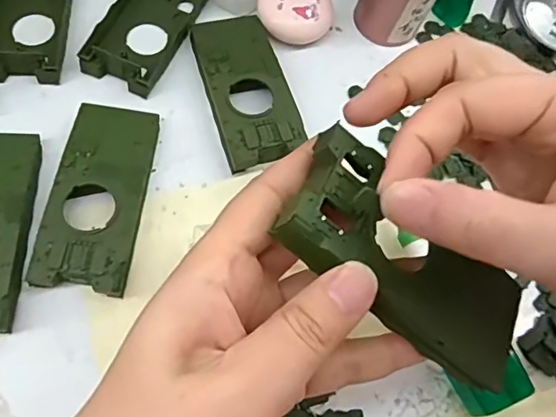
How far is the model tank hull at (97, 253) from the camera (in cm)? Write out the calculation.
Edge pixels: (117, 108), (77, 284)
True span ≈ 9.5 cm
Span in pixels = √((117 - 77)² + (284 - 108)²) = 180 px
Focal length ≈ 540 px
Depth = focal length × true span / span in pixels = 540 × 9.5 / 180 = 28.5 cm
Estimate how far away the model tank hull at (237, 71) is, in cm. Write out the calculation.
Edge pixels: (224, 19), (272, 162)
True span ≈ 9.0 cm
Span in pixels = √((272 - 224)² + (162 - 19)²) = 151 px
Depth = focal length × true span / span in pixels = 540 × 9.0 / 151 = 32.2 cm
